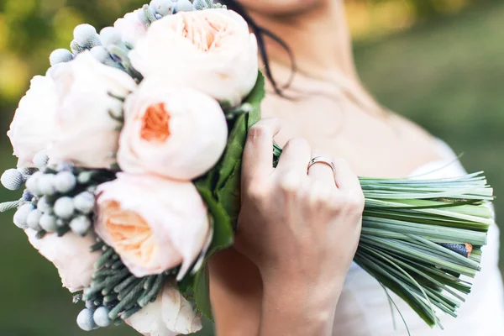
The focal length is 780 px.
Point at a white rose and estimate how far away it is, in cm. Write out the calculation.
Position in the image: (202, 53)
Edge pixels: (136, 43), (257, 63)
Apparent size = sqrt((257 - 136)**2 + (63 - 43)**2) = 123 px
True size ~ 6.2 cm
Depth = focal length * true size / apparent size = 780 * 6.2 / 123 = 39.3 cm
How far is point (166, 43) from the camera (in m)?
0.388
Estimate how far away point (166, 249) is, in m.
0.378
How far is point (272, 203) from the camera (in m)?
0.437
